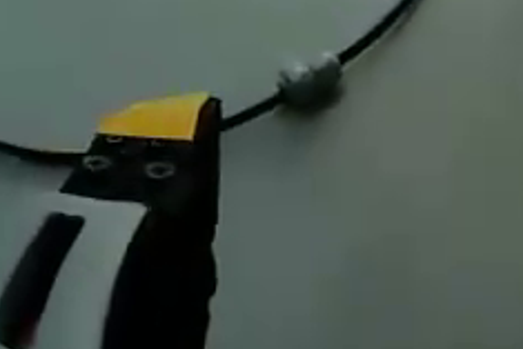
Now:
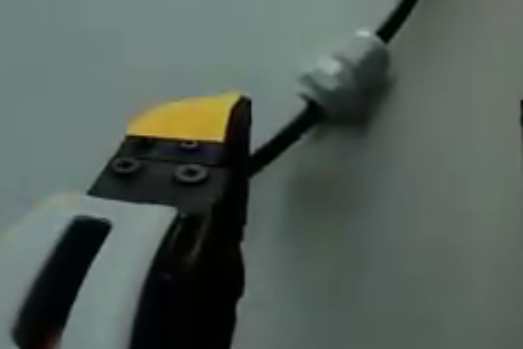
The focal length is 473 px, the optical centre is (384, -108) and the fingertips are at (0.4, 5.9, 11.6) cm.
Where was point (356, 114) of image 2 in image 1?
[310, 106]
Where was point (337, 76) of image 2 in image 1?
[302, 75]
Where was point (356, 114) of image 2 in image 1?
[310, 106]
